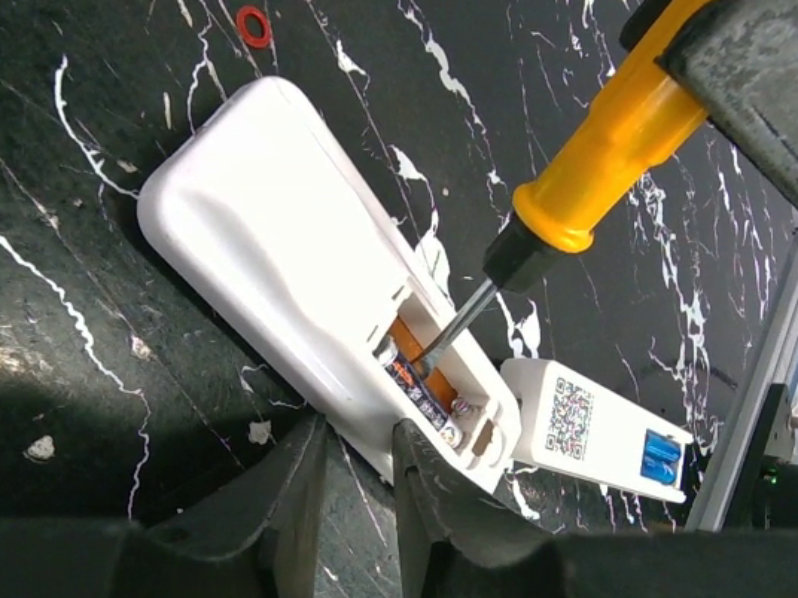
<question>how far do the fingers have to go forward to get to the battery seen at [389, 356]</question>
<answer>1.2 centimetres</answer>
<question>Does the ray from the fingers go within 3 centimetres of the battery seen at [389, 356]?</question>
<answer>Yes</answer>
